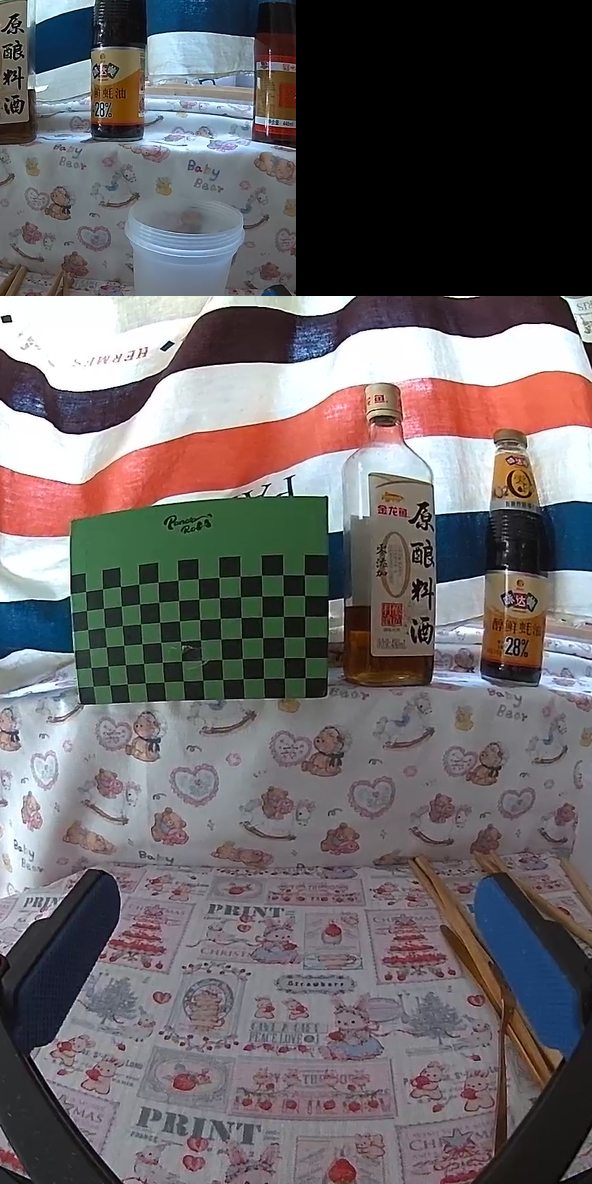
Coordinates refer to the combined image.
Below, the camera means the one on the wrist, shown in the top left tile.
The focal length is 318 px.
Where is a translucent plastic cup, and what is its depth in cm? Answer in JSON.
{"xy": [181, 275], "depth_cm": 22.6}
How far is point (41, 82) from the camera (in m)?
0.371
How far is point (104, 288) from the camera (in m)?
0.330
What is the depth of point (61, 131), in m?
0.403
